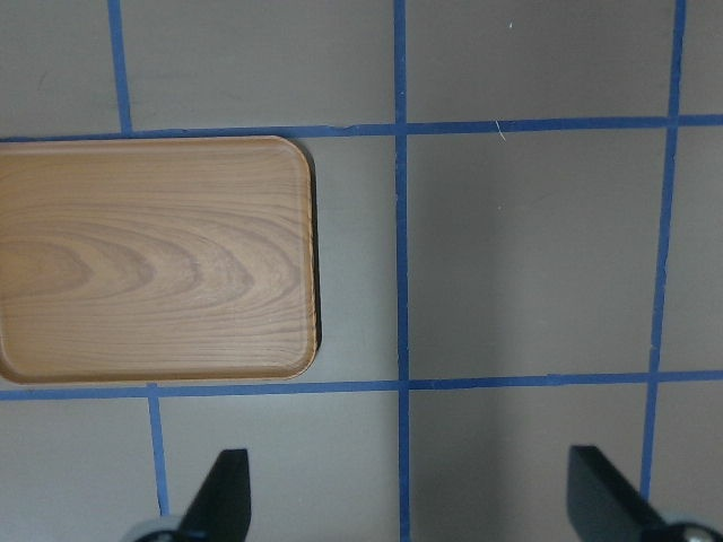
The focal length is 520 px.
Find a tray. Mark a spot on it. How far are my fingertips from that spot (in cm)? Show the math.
Where the fingertips would meet: at (405, 460), depth ~ 16.0 cm
Tray: at (156, 256), depth ~ 48.0 cm
Ahead = object depth - fingertip depth = 48.0 - 16.0 = 32.0 cm
Right of the fingertips ~ -20.3 cm
Down from the fingertips ~ -7.2 cm
Distance = sqrt(ahead**2 + right**2 + down**2) = sqrt(32.0**2 + (-20.3)**2 + (-7.2)**2) = 38.6 cm
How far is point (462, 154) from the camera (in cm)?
46.7
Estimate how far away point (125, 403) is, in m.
0.506
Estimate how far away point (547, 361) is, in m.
0.500
